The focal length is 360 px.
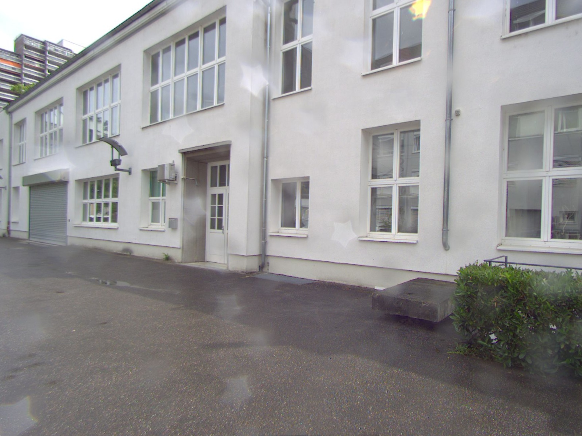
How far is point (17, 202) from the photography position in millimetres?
25311

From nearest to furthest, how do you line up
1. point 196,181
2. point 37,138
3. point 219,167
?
point 196,181 → point 219,167 → point 37,138

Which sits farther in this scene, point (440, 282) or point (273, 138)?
point (273, 138)

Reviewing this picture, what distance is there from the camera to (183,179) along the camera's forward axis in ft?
38.4

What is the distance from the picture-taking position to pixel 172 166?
11.6 meters

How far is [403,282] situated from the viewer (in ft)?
22.9

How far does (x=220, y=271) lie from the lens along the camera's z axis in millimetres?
9543

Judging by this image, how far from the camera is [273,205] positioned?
10028 mm

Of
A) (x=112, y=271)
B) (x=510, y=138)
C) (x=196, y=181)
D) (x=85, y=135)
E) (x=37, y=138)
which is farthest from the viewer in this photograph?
(x=37, y=138)

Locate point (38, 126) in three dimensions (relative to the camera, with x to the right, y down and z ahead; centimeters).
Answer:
(-1528, -533, 2215)

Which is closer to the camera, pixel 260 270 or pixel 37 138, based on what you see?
pixel 260 270

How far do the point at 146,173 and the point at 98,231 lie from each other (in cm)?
413

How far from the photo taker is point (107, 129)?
15.8 m

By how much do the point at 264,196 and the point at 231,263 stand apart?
2.02 m

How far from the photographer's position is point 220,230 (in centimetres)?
1171

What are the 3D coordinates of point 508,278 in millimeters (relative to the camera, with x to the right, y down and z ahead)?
(2244, 605, 3632)

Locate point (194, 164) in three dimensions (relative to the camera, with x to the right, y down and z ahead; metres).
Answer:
(-3.18, -1.69, 11.93)

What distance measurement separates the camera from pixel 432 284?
22.3ft

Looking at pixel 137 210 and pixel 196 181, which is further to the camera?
pixel 137 210

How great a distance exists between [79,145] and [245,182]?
1185 cm

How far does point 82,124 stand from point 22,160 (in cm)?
867

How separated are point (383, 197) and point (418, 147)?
219cm

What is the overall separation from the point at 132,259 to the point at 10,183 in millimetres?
19954
